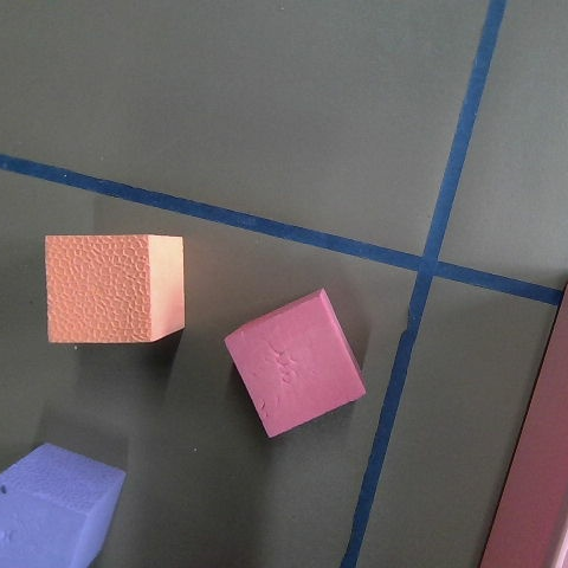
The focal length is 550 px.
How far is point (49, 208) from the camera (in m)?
0.363
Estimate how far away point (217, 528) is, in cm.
37.2
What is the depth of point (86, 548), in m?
0.337
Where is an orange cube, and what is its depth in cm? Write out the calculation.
Location: (114, 284)
Edges: (48, 289), (183, 288)
Span in pixels = sqrt((183 - 48)**2 + (289 - 288)**2) = 135 px
True span ~ 7.9 cm
Distance = focal length * true span / span in pixels = 550 * 7.9 / 135 = 32.2 cm
